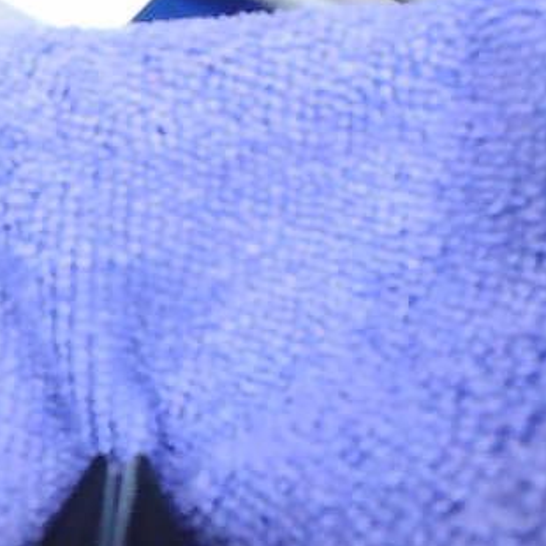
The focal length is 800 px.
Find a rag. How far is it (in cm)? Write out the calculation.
Position in the image: (219, 268)
Edge pixels: (183, 22), (183, 515)
Apparent size = 515 − 22 = 493 px
True size ≈ 6.1 cm
Depth = focal length × true size / apparent size = 800 × 6.1 / 493 = 9.9 cm
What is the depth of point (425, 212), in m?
0.094
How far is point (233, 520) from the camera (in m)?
0.089
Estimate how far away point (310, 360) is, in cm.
9.4
